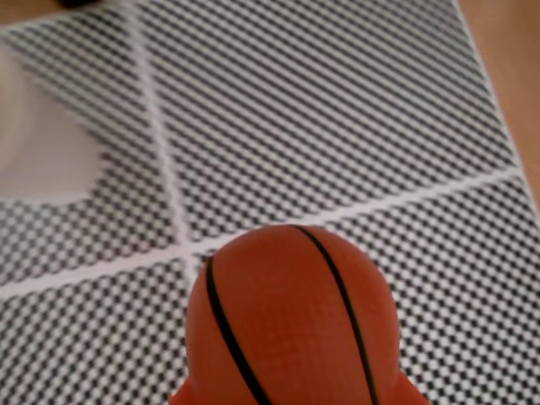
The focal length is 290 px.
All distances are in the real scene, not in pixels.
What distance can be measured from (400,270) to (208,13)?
25.8 cm

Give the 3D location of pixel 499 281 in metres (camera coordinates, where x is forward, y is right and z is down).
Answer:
(0.237, 0.187, 0.061)

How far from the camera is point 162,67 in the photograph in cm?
23.2

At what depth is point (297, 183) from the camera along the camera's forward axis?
23.2cm

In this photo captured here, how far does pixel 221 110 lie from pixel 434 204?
0.187m

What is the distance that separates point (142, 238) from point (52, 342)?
9.6 cm

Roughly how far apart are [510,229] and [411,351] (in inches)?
5.14

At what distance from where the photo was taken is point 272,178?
0.229 metres

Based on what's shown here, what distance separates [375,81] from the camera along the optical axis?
0.248 metres

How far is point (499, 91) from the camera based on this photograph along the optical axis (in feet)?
0.830

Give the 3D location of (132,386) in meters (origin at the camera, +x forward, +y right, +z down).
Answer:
(0.207, -0.096, 0.128)

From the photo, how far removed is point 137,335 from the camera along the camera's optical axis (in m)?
0.212

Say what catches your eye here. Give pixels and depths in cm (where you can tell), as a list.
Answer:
- cup (41,135)
- checkered mat (321,109): 24.0 cm
- basketball (292,316)

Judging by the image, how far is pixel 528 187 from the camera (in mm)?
247

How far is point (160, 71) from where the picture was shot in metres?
0.231
